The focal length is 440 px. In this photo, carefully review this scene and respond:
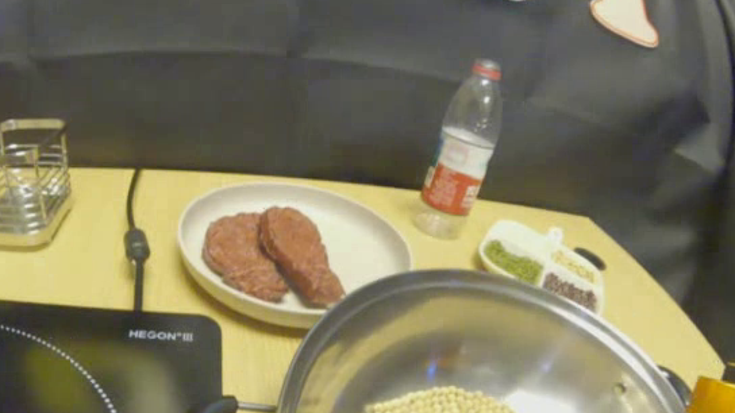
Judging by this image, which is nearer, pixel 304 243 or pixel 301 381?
pixel 301 381

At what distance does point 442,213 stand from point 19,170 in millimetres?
443

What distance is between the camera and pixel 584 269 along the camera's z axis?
52.2cm

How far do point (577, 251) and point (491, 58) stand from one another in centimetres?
32.8

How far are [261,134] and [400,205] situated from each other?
0.671ft

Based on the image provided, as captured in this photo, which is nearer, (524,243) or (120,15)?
(120,15)

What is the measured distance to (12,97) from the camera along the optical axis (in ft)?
1.249

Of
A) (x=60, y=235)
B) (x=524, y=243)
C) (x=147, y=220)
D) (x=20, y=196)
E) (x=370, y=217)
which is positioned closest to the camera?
(x=20, y=196)

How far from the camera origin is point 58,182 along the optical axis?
0.343 meters

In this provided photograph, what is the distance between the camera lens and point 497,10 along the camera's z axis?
0.562 m

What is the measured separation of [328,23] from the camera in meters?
0.503

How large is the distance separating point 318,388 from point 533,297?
18.5 cm

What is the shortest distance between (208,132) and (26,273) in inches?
11.87

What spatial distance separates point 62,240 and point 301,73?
1.176 ft

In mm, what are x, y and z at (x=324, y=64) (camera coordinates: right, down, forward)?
(-42, -205, 523)

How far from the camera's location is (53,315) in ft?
0.590

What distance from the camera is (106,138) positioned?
0.458 metres

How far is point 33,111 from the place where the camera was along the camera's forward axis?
1.313ft

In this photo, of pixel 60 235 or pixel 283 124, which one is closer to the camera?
pixel 60 235

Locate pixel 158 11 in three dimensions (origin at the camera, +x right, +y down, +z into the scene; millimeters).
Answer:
(-215, -272, 417)

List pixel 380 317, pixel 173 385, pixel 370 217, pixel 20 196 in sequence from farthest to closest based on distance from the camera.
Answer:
pixel 370 217 > pixel 20 196 > pixel 380 317 > pixel 173 385

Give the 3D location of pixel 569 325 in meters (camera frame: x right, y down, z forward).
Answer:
(0.163, 0.092, 0.297)

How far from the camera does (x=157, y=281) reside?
0.311m
